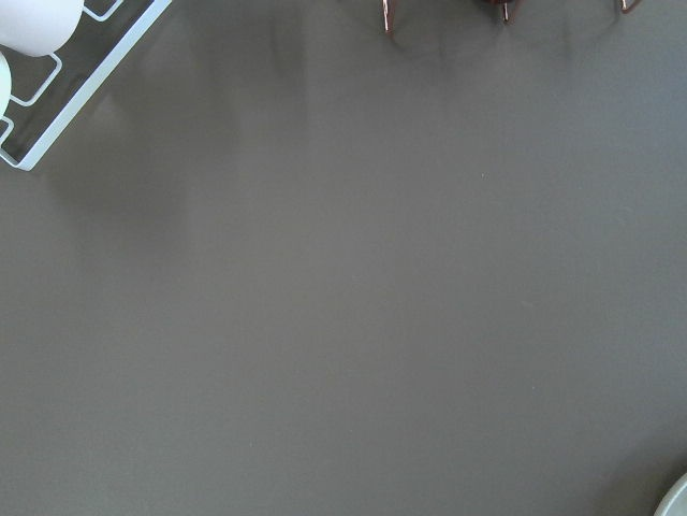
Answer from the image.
estimated depth of the spot at (444, 124) = 378 millimetres
the spot at (97, 334) camera distance = 387 millimetres
viewer distance to the spot at (345, 289) = 378 millimetres
the spot at (263, 366) distance from lens = 379 millimetres
measured depth of the spot at (380, 496) = 371 millimetres
the spot at (242, 17) distance from viewpoint = 389 millimetres
depth reading for the spot at (666, 140) = 369 millimetres
